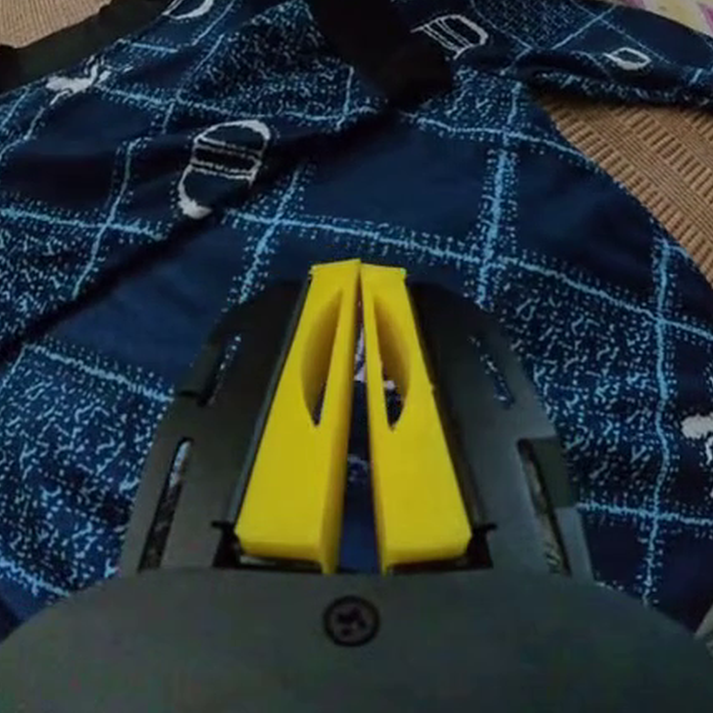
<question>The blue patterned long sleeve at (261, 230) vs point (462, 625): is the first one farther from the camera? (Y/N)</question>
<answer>Y</answer>
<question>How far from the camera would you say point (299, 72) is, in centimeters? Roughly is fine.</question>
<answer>approximately 24 centimeters</answer>
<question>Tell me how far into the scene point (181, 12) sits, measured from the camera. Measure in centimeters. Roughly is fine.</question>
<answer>approximately 25 centimeters</answer>
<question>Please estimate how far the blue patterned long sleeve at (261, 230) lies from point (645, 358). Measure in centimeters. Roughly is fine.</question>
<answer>approximately 19 centimeters</answer>
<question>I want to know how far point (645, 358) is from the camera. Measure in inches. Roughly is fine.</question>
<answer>approximately 8 inches</answer>
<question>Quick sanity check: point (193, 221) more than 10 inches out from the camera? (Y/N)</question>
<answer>N</answer>
